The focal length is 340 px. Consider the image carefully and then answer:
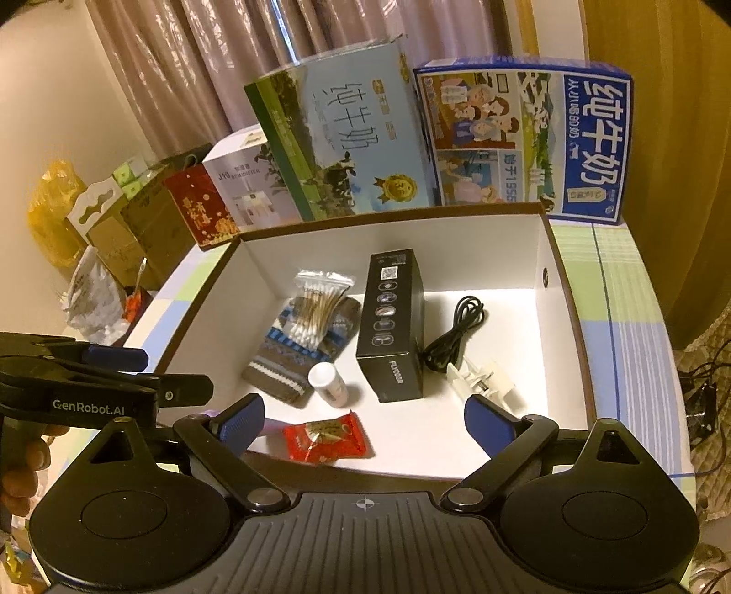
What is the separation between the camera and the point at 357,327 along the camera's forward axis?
39.1 centimetres

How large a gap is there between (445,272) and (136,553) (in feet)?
1.195

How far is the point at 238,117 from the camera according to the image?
127.1 centimetres

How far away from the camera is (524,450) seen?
0.238ft

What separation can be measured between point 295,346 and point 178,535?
332 millimetres

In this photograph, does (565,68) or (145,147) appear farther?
(145,147)

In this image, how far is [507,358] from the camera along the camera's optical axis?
31.5cm

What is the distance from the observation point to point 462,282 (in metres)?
0.373

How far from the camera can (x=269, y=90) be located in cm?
35.1

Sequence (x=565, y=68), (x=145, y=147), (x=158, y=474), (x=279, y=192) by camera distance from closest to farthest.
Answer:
(x=158, y=474), (x=565, y=68), (x=279, y=192), (x=145, y=147)

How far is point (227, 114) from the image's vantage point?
125.5cm

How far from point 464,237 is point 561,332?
0.138 meters

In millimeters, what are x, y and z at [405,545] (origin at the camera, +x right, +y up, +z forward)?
(6, -36, 45)

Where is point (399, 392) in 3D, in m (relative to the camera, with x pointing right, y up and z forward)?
(0.032, -0.069, 0.304)

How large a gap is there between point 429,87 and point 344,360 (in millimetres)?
347

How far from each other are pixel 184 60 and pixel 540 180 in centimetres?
154.6

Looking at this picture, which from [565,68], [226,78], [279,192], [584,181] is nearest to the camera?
[565,68]

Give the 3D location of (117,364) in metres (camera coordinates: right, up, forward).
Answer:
(-0.185, -0.037, 0.206)

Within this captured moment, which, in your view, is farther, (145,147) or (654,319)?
(145,147)

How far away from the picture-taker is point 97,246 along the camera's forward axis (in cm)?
97.9

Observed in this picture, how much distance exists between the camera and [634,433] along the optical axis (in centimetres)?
22.3

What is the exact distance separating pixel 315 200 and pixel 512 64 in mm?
336

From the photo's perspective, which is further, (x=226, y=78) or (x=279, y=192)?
(x=226, y=78)
